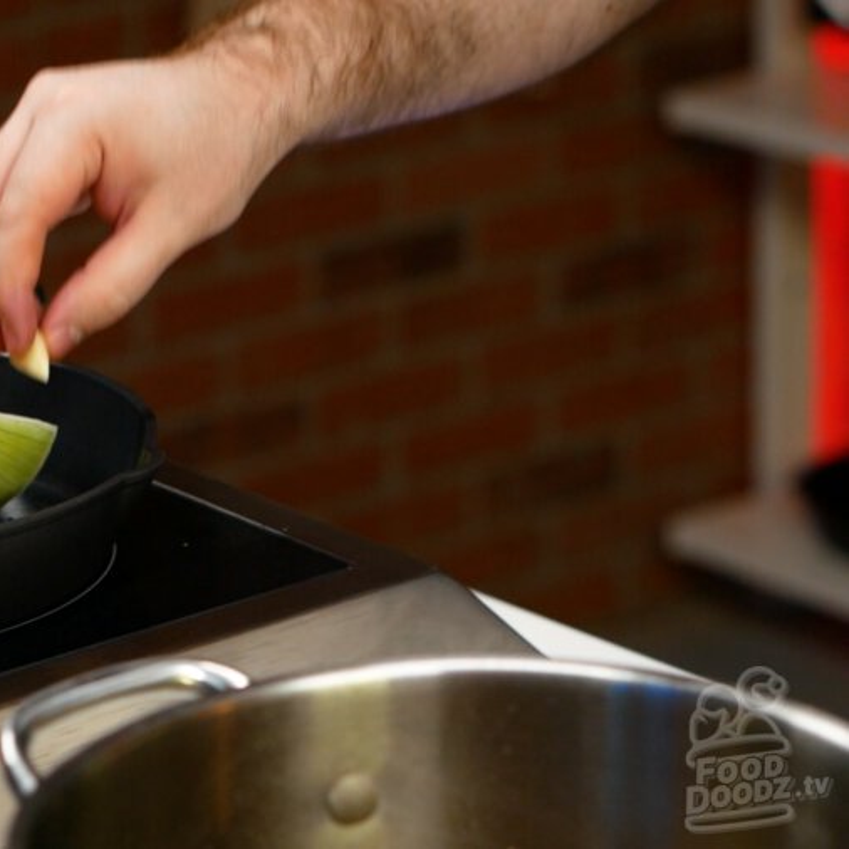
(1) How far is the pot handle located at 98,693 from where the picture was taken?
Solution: 119.8cm
